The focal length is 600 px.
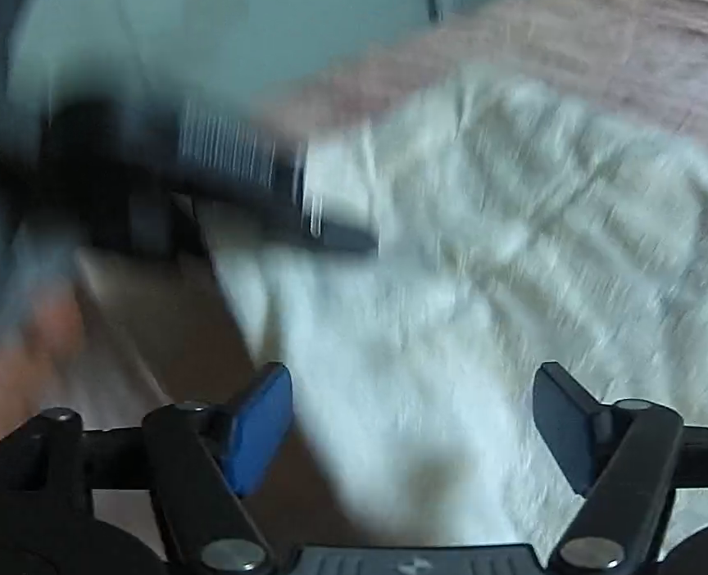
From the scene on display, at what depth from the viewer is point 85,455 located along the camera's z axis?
0.08 m

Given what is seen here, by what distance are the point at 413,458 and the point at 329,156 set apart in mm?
164

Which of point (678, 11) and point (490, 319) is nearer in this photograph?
point (490, 319)

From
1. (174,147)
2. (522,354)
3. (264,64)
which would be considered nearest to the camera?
(174,147)

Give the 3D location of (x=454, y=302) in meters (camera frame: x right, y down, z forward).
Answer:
(0.038, 0.006, 0.233)

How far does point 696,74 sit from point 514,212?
20.5cm

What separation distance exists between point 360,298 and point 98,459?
0.17 metres

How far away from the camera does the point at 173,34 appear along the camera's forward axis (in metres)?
0.69

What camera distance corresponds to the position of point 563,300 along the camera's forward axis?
21.9 cm

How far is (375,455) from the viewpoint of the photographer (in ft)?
0.59

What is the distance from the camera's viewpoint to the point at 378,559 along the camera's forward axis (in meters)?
0.06

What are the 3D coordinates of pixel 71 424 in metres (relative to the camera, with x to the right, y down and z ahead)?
(-0.043, 0.022, 0.086)

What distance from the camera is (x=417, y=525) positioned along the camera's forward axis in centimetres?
16.1

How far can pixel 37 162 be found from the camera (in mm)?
160

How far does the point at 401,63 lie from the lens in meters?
0.43

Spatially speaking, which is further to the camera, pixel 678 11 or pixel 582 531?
pixel 678 11

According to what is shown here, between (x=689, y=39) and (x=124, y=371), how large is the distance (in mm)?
427

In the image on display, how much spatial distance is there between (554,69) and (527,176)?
0.16 meters

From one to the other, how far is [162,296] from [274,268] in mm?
73

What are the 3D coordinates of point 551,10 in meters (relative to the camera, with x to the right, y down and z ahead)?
(0.165, -0.233, 0.462)

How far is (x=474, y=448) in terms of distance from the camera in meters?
0.18

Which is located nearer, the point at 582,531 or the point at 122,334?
the point at 582,531

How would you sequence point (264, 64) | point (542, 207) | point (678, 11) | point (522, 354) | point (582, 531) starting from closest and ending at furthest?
1. point (582, 531)
2. point (522, 354)
3. point (542, 207)
4. point (678, 11)
5. point (264, 64)
